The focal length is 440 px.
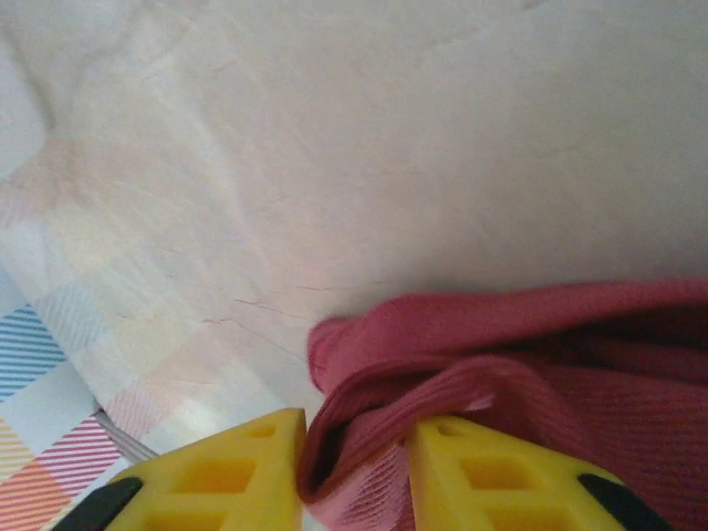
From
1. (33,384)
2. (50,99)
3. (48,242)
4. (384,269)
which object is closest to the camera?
(384,269)

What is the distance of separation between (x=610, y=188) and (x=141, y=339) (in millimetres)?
296

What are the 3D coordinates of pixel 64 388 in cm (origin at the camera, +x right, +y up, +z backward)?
(-36.7, -15.7, -55.5)

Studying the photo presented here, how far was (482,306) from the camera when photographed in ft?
0.339

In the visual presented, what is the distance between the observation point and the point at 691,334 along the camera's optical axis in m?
0.082

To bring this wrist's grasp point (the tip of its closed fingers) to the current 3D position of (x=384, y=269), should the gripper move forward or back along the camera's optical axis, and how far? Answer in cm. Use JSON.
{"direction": "forward", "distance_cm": 3.8}

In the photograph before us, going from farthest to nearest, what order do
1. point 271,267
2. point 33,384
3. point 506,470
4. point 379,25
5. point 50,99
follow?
point 33,384 > point 50,99 > point 271,267 > point 379,25 > point 506,470

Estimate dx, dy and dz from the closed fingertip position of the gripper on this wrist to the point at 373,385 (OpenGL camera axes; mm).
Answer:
(4, 10, 0)

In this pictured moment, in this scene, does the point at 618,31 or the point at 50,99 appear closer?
the point at 618,31

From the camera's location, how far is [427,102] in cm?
9.7

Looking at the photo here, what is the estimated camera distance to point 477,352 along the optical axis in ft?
0.327

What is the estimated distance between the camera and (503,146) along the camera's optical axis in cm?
9.2

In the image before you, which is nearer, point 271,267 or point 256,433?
point 256,433

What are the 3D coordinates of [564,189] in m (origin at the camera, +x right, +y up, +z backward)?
(0.045, 0.016, -0.090)

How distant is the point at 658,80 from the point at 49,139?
25.2cm

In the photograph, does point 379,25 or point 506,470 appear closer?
point 506,470

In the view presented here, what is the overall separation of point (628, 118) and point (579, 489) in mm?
63

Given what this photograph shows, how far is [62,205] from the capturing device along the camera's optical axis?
25.4 cm

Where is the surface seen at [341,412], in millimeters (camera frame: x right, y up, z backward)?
(-2, -30, -89)

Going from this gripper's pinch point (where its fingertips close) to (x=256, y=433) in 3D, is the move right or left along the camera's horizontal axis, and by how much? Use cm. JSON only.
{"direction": "left", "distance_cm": 1.8}

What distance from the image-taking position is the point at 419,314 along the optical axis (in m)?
0.111

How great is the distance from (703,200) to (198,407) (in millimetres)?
304

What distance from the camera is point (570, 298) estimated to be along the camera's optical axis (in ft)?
0.291

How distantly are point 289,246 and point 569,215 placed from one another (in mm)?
90

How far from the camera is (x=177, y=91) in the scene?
0.143 metres

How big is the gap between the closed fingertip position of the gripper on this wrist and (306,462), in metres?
0.014

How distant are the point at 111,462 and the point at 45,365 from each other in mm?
179
